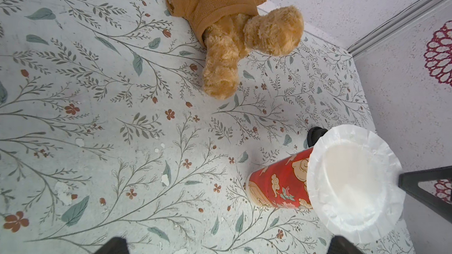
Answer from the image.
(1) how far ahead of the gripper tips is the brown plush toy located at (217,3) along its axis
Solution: 35.2 cm
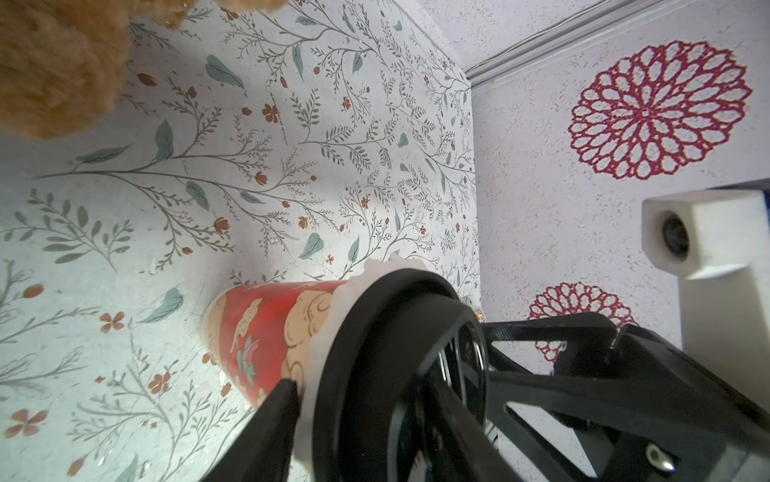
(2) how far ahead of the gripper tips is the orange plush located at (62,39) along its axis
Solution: 7.1 cm
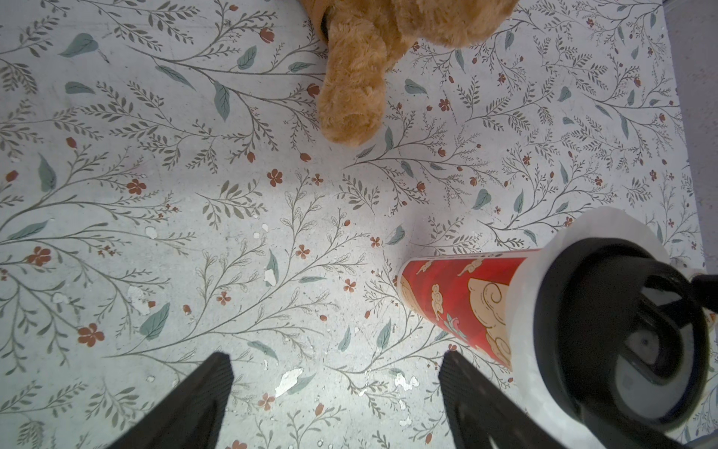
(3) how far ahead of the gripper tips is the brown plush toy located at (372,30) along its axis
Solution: 22.4 cm
